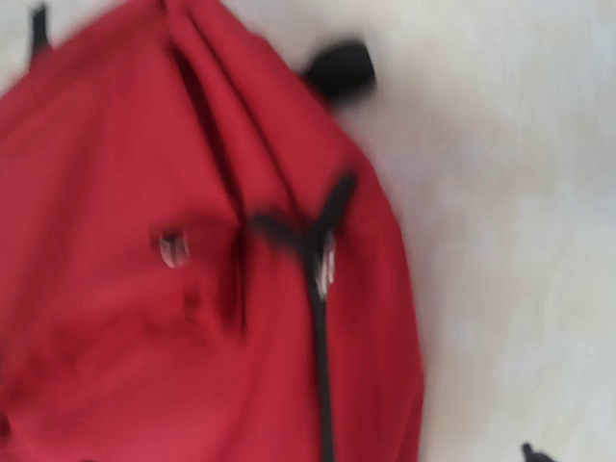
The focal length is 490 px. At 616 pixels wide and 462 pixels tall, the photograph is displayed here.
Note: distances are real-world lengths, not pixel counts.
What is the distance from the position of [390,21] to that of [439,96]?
6.1 cm

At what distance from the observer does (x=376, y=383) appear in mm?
182

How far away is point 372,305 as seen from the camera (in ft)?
0.620

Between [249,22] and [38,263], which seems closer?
[38,263]

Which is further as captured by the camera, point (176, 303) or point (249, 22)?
point (249, 22)

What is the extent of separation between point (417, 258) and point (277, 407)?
0.110m

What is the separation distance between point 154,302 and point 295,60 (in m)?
0.178

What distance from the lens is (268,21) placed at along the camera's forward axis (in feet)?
1.039

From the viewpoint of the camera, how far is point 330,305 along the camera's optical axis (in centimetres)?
18.4

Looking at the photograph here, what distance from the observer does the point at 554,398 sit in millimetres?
208

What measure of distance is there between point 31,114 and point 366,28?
23.1cm

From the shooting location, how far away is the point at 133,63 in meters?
0.277

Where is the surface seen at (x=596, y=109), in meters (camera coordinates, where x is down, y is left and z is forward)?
(-0.063, -0.151, 0.227)

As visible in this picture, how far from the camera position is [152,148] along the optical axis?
250 mm

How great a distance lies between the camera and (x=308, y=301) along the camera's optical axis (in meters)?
0.185

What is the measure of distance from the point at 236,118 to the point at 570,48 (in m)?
0.183

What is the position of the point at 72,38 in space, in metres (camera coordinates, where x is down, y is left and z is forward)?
(-0.131, 0.156, 0.301)

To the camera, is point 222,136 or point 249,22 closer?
point 222,136

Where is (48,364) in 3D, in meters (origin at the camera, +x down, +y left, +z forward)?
(0.068, 0.130, 0.229)

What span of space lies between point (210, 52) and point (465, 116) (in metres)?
0.140

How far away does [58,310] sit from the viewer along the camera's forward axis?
227 millimetres
